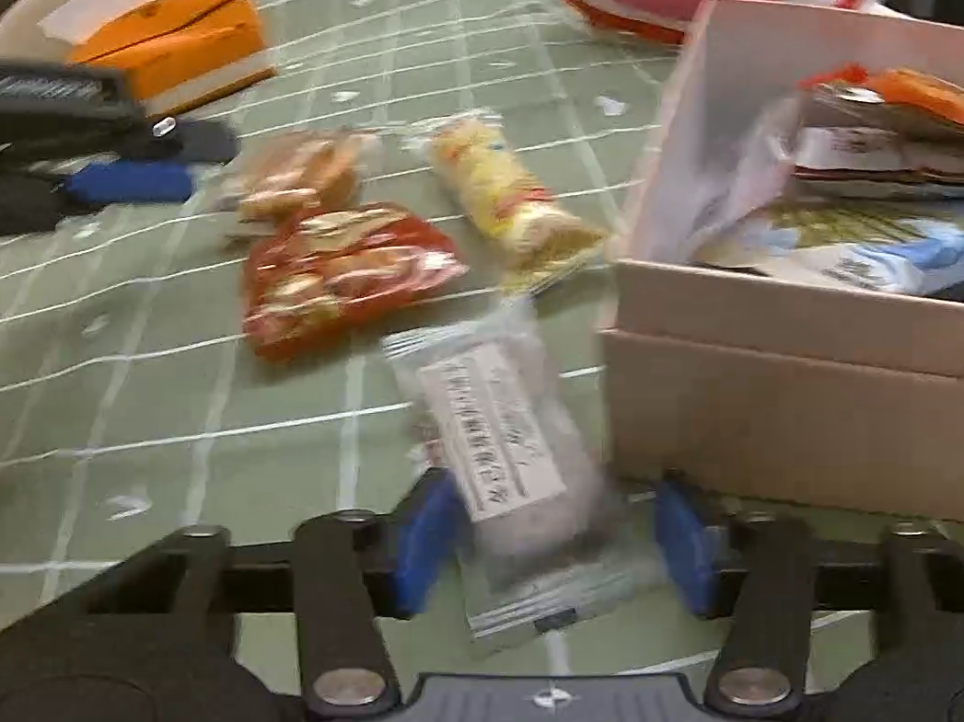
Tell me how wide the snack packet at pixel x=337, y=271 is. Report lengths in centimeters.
approximately 7.4 centimeters
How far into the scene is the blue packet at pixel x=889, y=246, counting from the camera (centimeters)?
approximately 16.1 centimeters
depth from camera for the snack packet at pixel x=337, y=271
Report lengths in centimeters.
approximately 23.1 centimeters
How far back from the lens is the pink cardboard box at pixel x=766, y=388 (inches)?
approximately 5.3 inches
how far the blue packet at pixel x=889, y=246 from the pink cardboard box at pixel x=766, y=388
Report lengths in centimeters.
approximately 6.1 centimeters
